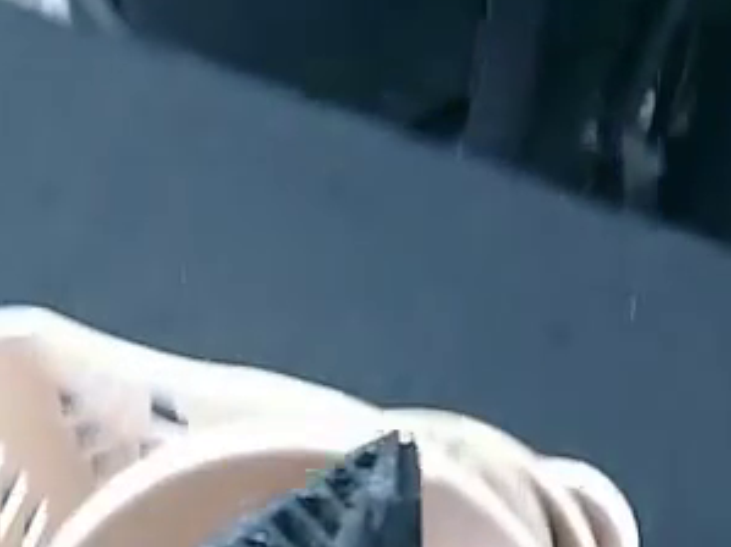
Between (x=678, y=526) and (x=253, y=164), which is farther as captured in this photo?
(x=253, y=164)

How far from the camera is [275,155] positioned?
17.53 inches

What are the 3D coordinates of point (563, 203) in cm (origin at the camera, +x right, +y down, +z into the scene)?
(7.6, -2.7, 42.3)

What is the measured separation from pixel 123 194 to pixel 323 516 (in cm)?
33.9

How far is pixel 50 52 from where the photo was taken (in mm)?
480

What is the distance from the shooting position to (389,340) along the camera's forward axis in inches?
15.69

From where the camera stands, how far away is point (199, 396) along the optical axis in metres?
0.238

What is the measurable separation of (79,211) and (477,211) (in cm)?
15.1

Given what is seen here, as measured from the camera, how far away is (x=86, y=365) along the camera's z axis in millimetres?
243

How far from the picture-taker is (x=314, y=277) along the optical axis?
0.414 metres

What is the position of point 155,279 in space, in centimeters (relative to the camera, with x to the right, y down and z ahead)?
(-7.6, 0.2, 41.8)

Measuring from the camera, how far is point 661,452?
1.209ft

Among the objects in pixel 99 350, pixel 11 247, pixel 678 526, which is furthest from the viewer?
pixel 11 247

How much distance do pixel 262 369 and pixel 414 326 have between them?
0.056 metres

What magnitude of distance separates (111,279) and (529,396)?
0.159 m

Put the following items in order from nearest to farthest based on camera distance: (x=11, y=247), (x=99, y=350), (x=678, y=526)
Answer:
1. (x=99, y=350)
2. (x=678, y=526)
3. (x=11, y=247)

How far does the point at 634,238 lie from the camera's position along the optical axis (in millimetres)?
413

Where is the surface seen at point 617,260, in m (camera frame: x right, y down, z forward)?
(0.094, -0.005, 0.409)

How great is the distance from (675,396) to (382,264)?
0.118m

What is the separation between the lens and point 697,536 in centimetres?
35.4

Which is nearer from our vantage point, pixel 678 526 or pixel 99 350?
pixel 99 350

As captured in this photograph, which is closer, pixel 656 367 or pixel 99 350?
pixel 99 350
